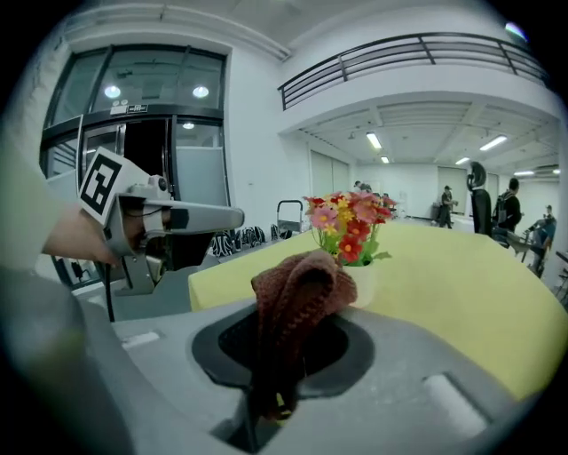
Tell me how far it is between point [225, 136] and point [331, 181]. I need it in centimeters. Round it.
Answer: Approx. 390 centimeters.
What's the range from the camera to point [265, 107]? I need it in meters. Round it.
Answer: Approx. 2.32 meters.
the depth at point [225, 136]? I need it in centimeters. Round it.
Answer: Approx. 209 centimeters.
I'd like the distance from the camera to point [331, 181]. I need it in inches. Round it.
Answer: Approx. 188 inches.
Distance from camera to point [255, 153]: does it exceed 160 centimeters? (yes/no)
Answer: Yes.
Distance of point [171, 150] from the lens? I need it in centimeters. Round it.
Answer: Approx. 159 centimeters.
